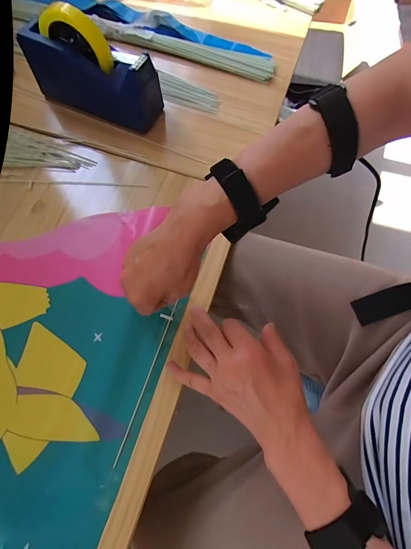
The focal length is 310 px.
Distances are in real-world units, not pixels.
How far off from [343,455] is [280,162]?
1.018 feet

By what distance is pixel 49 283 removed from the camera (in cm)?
41.1

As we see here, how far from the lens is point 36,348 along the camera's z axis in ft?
1.248

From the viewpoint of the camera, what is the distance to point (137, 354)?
1.247ft

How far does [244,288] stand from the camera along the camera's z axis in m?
0.428

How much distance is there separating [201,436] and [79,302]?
33.0 centimetres

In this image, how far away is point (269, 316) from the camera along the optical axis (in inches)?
16.71

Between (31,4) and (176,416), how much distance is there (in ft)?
2.726

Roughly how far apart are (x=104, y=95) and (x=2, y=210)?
22.9cm

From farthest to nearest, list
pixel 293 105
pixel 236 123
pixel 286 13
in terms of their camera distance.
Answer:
1. pixel 293 105
2. pixel 286 13
3. pixel 236 123

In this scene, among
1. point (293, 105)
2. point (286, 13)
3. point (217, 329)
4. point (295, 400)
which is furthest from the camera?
point (293, 105)

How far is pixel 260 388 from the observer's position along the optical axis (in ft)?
0.960

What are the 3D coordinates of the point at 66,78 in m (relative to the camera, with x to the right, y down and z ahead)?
(-0.213, -0.300, 0.470)

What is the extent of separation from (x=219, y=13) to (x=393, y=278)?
614 millimetres

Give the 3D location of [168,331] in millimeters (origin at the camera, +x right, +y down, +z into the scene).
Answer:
(-48, 73, 393)

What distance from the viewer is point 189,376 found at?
33.5 centimetres

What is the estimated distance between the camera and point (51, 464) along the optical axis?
33.6cm

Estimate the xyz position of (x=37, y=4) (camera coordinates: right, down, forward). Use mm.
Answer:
(-323, -518, 588)

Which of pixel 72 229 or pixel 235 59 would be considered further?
pixel 235 59

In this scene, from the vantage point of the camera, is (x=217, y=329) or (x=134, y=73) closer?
(x=217, y=329)

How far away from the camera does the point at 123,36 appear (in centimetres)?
56.9

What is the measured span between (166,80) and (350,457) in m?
0.619
